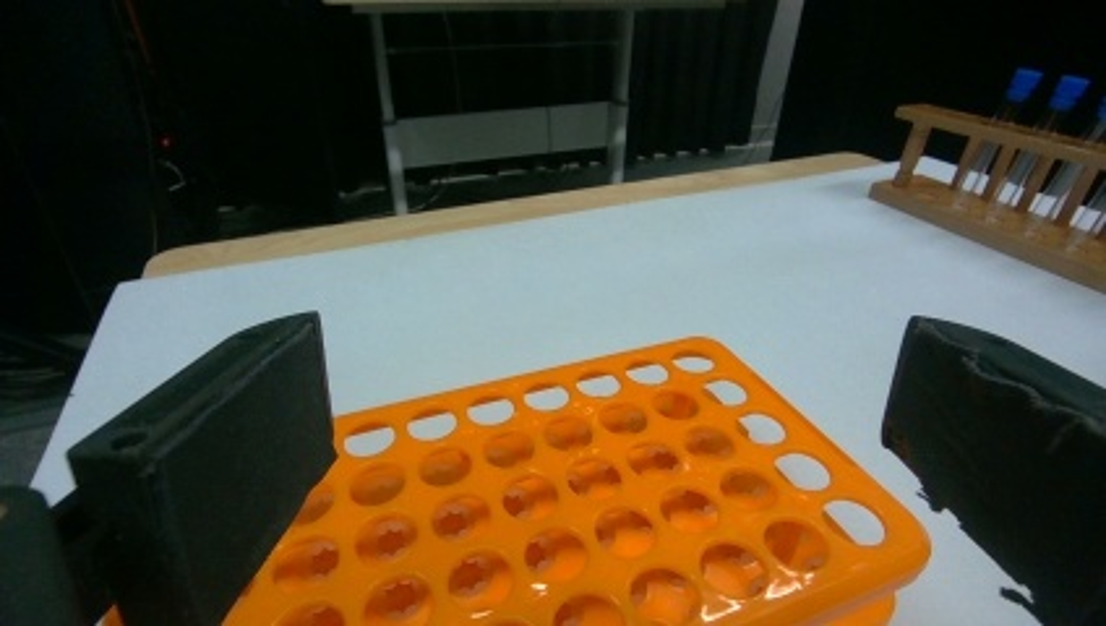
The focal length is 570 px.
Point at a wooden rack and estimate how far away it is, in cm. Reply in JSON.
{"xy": [1034, 238], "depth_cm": 43.6}
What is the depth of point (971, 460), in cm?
7.3
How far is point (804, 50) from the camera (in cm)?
143.4
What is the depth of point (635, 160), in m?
2.538
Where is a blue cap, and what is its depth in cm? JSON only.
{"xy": [1073, 84], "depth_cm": 40.0}
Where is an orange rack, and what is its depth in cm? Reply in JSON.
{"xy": [611, 489], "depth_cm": 19.2}
